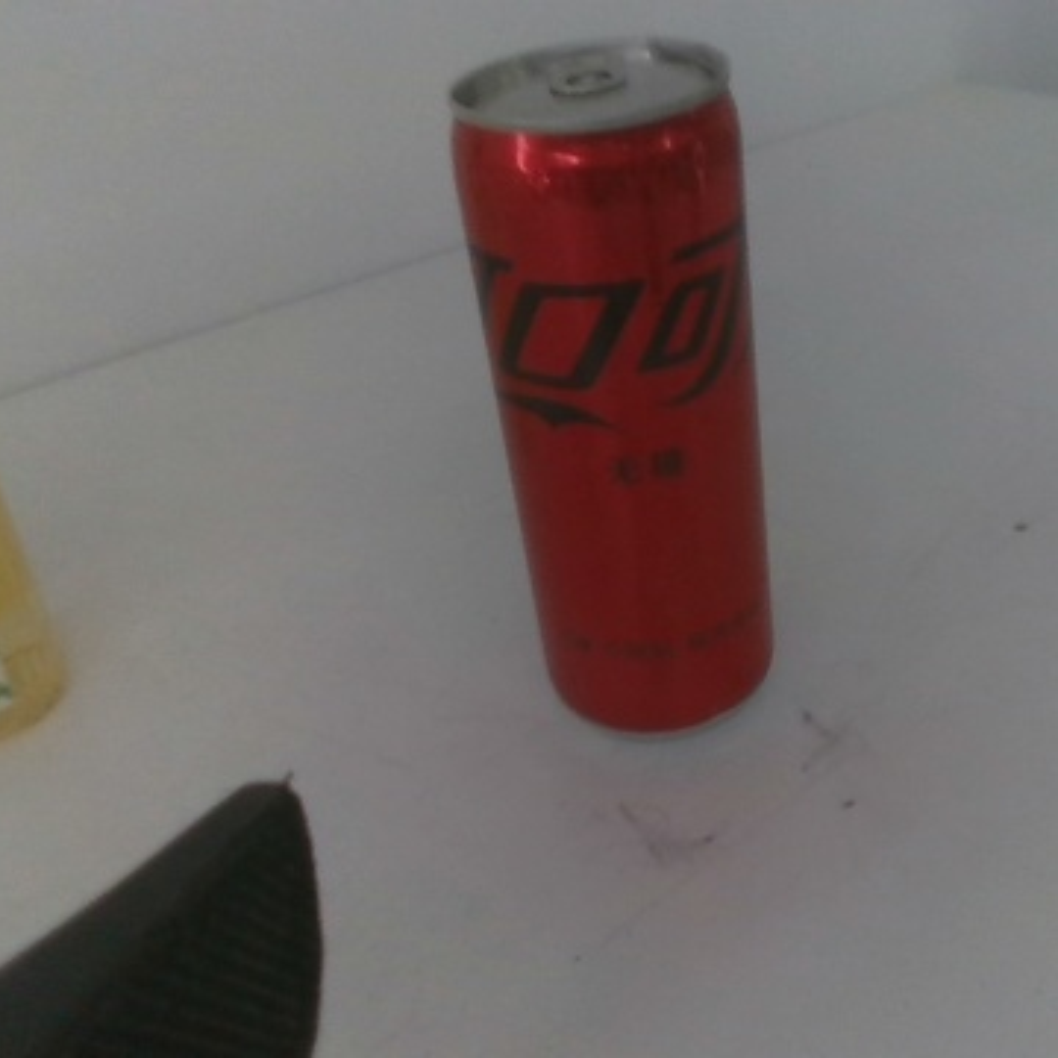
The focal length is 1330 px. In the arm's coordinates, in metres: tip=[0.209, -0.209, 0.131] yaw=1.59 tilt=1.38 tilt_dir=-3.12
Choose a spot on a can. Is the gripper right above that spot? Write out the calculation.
Can: at (624, 383)
Going straight down, the gripper lands: below the picture
Error right in the picture: about -0.013 m
Error up in the picture: about 0.148 m
Picture right, in the arm's axes = (cos(yaw), sin(yaw)) = (cos(1.59), sin(1.59)) = (-0.019, 1.000)
Picture up, in the arm's axes = (-sin(yaw), cos(yaw)) = (-1.000, -0.019)
Move = error right * picture right + error up * picture up = -0.013 * (-0.019, 1.000) + 0.148 * (-1.000, -0.019) = (-0.148, -0.016) m
Target = tip + move = (0.209, -0.209) + (-0.148, -0.016) = (0.061, -0.225) m
Distance to move = sqrt((-0.148)^2 + (-0.016)^2) = 0.149 m
Lined up (within 0.02 m)? 0.149 >= 0.02, so no
